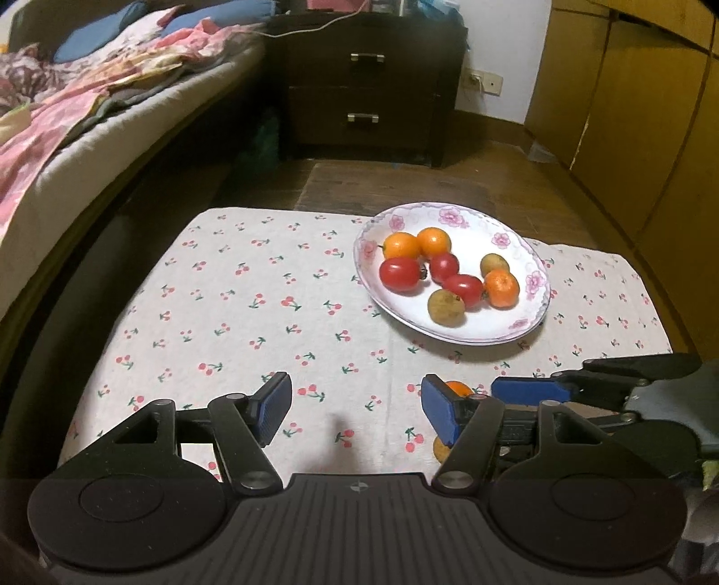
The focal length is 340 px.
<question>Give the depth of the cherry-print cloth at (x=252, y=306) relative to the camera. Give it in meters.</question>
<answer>0.285</answer>
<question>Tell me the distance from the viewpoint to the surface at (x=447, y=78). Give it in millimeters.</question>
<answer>805</answer>
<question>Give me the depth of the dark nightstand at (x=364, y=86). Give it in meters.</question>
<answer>0.836</answer>
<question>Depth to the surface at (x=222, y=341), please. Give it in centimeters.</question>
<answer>25.7</answer>
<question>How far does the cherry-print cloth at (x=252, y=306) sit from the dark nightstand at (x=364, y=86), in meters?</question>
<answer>0.850</answer>
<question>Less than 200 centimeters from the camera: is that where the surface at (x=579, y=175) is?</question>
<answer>yep</answer>
